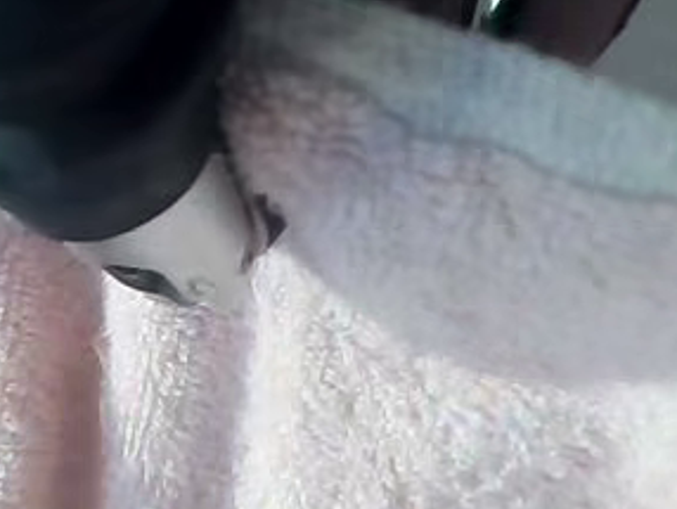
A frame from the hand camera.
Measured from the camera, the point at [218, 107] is eight centimetres away.
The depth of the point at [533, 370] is twelve centimetres.
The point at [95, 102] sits six centimetres from the camera.
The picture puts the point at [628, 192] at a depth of eleven centimetres.
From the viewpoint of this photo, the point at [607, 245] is eleven centimetres away.
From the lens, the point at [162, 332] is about ten centimetres away.
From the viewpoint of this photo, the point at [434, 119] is ten centimetres away.
